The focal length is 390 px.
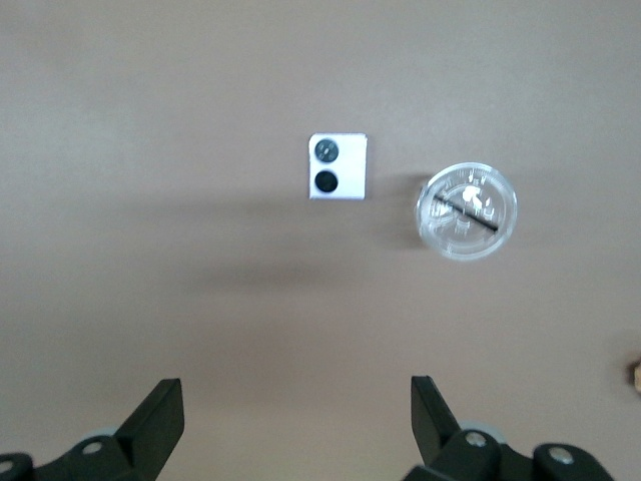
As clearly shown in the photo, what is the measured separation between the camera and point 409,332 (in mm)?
561

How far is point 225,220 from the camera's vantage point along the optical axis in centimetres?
55.2

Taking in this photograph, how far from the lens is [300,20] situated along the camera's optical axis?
48.6 cm

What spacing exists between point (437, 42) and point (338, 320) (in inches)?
15.40

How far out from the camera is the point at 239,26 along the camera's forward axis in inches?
19.47

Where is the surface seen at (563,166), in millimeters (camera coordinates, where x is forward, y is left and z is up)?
(492, -308, 96)

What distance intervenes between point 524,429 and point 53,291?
0.755 metres

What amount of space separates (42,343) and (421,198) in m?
0.640

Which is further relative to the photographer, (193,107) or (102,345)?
(102,345)

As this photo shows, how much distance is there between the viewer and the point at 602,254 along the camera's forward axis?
51.0 centimetres

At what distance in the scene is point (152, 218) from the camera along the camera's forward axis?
563 millimetres

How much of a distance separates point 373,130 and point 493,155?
6.23 inches

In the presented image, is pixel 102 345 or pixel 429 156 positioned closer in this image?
pixel 429 156

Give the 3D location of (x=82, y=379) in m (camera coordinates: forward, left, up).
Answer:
(0.635, 0.398, -0.227)

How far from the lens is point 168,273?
1.899 ft

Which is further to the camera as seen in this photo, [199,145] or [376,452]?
[376,452]

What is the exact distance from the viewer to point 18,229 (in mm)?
589

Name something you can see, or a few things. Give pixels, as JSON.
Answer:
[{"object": "clear cup", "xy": [467, 211]}]
